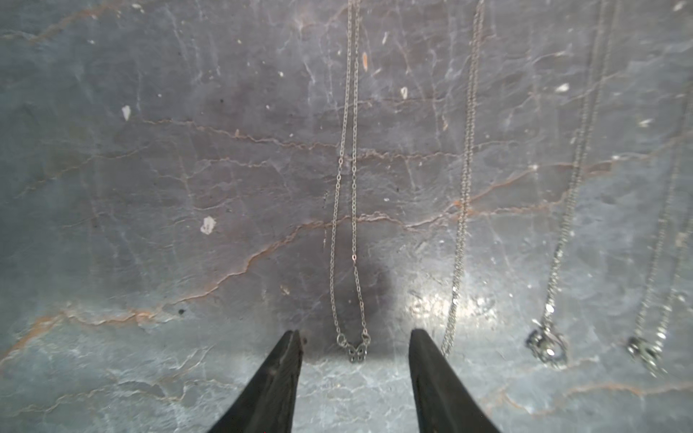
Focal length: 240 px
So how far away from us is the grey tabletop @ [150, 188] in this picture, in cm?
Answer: Maybe 11.2 centimetres.
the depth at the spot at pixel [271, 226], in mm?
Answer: Around 113 millimetres.
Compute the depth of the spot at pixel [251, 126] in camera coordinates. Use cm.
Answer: The spot at pixel [251, 126] sits about 10.9 centimetres away.
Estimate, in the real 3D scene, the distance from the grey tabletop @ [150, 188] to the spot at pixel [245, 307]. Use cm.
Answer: I'd say 6.8 centimetres.
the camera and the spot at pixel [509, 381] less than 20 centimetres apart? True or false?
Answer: true
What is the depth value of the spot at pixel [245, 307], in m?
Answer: I'd estimate 0.117 metres.
